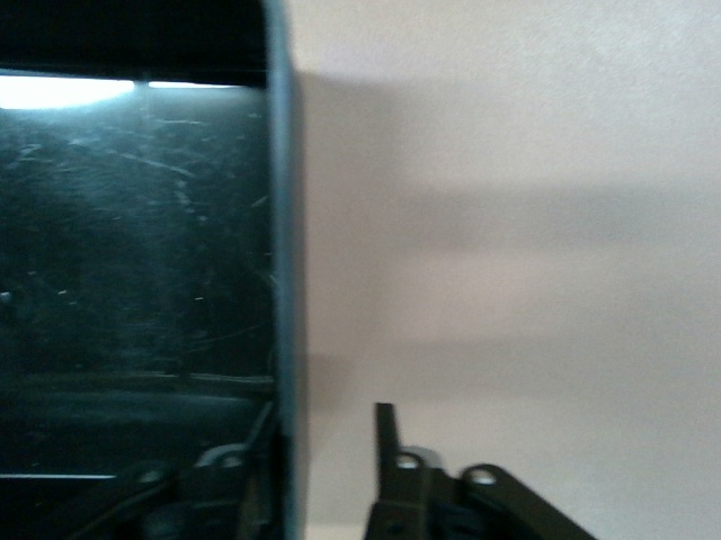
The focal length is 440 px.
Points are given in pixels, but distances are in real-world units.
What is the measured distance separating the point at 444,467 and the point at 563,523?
16.8 cm

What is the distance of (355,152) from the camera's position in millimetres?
198

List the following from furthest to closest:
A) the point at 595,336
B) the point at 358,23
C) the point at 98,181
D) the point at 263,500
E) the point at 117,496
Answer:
1. the point at 595,336
2. the point at 98,181
3. the point at 358,23
4. the point at 263,500
5. the point at 117,496

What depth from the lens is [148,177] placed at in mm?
202

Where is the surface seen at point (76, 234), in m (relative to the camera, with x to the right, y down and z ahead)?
(-0.140, -0.018, 0.210)

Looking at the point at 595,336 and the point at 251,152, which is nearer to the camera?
the point at 251,152

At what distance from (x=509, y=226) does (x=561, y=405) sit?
108mm

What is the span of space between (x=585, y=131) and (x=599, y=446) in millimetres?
175

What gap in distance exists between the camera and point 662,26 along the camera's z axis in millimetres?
183

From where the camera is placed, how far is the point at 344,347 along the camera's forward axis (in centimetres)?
22.8

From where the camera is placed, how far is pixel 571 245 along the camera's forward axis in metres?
0.21

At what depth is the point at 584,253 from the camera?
0.21 metres

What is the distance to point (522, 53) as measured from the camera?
186 millimetres

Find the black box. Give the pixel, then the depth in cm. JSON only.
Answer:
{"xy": [283, 225], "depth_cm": 17.7}

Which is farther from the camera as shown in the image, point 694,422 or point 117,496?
point 694,422

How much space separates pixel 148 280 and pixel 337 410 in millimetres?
120

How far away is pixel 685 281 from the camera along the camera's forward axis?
0.22 m

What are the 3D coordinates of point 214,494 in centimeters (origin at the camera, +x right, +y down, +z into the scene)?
(-3.5, 5.3, 10.3)
